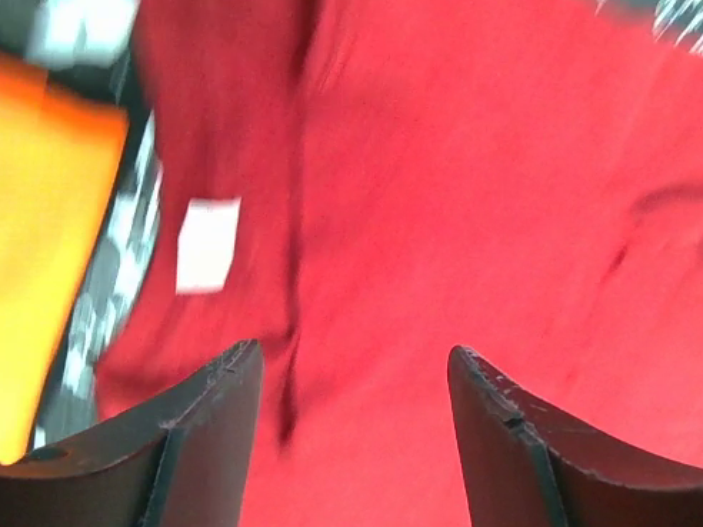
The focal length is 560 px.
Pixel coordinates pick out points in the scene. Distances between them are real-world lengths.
I'd like to know the distance between point [323, 59] and point [406, 40].

~1.5 in

Estimate how far from the lens point [597, 400] is.

Roughly 14.0 in from the viewpoint.

At what distance from the camera does point [323, 59] appear?

I'd estimate 8.3 in.

what is distance between point [25, 179] and point [120, 309]

Around 2.6 in.

What is the distance between the camera and point [120, 309]?

Approximately 8.4 in.

Need to know the nearer one: point [25, 179] or point [450, 274].

Going with point [25, 179].

Estimate how far from the lens point [50, 77] is.

About 7.1 in.

